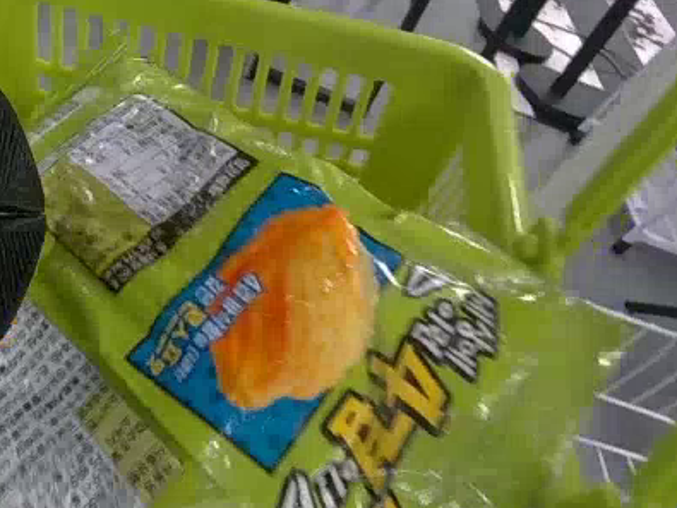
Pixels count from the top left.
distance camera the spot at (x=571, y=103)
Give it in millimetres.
That's 2413 millimetres.
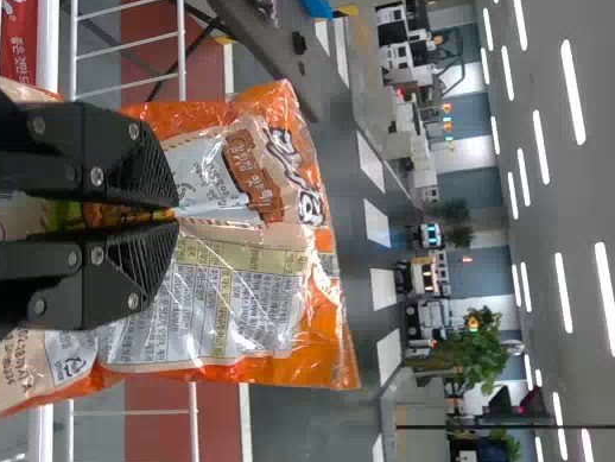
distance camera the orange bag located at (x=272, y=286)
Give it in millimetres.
That's 201 millimetres.
